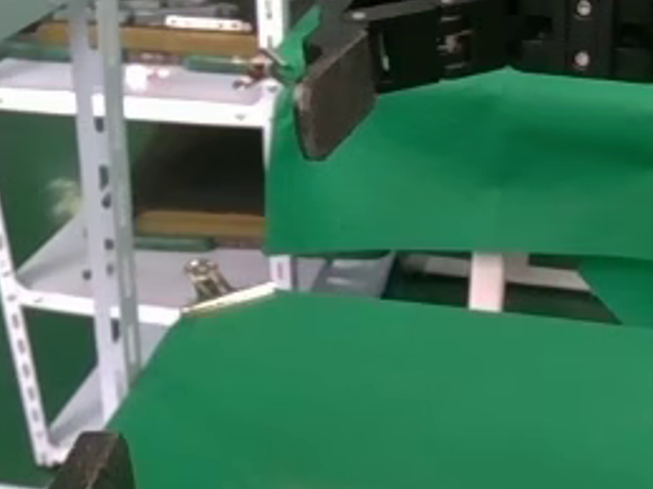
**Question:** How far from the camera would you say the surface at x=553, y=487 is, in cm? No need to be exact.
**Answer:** 60 cm.

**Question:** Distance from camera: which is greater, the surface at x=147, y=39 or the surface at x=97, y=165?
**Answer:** The surface at x=147, y=39.

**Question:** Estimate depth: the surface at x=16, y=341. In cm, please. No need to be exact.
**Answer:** 158 cm.

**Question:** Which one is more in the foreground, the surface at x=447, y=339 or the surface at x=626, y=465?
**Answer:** The surface at x=626, y=465.

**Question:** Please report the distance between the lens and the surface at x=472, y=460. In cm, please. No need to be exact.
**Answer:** 62 cm.

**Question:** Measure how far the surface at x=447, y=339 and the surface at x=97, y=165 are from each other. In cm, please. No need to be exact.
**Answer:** 25 cm.

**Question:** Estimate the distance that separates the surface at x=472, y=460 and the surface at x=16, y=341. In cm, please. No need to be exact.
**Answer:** 109 cm.

